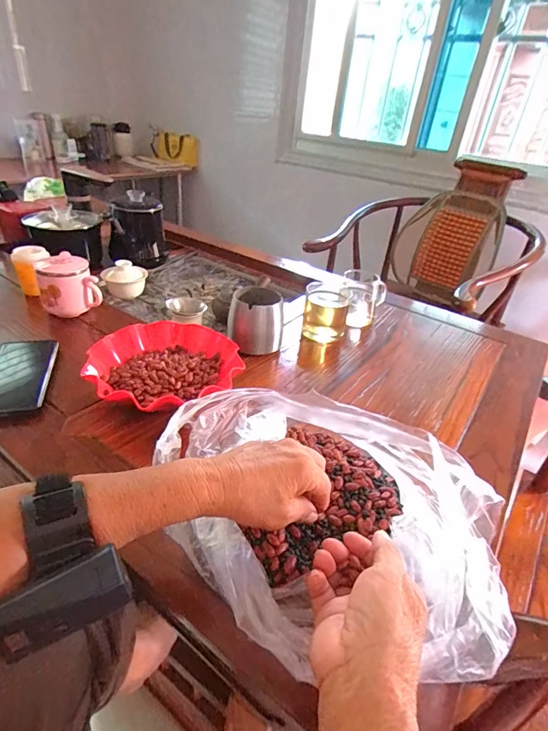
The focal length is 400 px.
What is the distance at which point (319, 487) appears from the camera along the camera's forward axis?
333 millimetres

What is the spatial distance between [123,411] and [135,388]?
0.155 ft

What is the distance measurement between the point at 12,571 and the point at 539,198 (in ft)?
6.293

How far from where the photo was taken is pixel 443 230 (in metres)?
1.507

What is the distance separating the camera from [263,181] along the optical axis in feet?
6.998

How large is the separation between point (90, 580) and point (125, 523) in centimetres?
4.2

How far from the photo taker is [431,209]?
5.052 feet

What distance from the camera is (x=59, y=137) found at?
6.973 feet

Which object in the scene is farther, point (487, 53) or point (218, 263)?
point (487, 53)

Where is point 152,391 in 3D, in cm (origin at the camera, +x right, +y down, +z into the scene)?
(-14.3, 3.1, 47.6)

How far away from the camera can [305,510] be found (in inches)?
13.32

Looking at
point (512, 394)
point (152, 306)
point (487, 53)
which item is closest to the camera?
point (512, 394)

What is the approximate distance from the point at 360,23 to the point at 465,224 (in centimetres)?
136.3

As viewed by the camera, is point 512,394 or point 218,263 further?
point 218,263

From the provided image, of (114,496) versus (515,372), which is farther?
(515,372)

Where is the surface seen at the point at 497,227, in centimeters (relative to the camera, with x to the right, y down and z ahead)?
(78.3, -48.5, 141.8)

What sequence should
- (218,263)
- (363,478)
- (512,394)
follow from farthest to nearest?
(218,263) → (512,394) → (363,478)

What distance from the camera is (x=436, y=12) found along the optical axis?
1.580 meters

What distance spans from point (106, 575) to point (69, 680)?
0.105 m

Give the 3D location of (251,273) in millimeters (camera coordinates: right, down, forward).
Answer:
(-55, -231, 1013)

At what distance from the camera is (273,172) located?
210.7 centimetres

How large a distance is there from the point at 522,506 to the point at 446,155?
1.508m

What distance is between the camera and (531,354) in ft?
2.370
